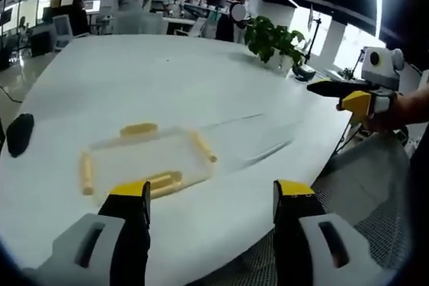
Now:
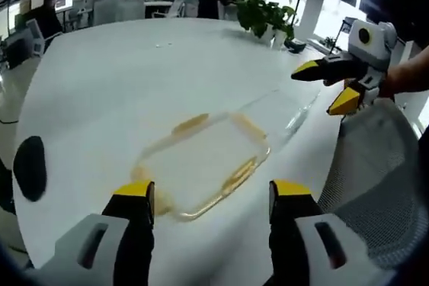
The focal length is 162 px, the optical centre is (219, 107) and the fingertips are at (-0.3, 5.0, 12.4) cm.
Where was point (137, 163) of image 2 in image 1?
[85, 153]
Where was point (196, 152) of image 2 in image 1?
[136, 157]
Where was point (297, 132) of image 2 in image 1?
[264, 160]
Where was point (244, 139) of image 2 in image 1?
[188, 158]
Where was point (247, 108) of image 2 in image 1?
[213, 128]
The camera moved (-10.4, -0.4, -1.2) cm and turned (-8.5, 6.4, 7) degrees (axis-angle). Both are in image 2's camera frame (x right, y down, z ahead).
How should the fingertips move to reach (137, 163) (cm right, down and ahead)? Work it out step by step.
Same point in image 1: (85, 153)
Lens distortion: too large to triangulate
Estimated depth ≈ 17.8 cm
Right of the camera ≈ -10.4 cm
Down from the camera ≈ 7.2 cm
From the fingertips = (right, down, depth) - fingertips = (-10.4, 7.2, 17.8) - (-0.3, 5.0, 12.4) = (-10.1, 2.2, 5.4) cm
Between the fingers? no
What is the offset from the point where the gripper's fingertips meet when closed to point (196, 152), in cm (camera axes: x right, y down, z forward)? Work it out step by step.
Same point in image 1: (136, 157)
Lens distortion: too large to triangulate
Estimated depth ≈ 21.5 cm
Right of the camera ≈ -3.1 cm
Down from the camera ≈ 6.2 cm
From the fingertips = (right, down, depth) - fingertips = (-3.1, 6.2, 21.5) - (-0.3, 5.0, 12.4) = (-2.8, 1.2, 9.1) cm
Between the fingers? no
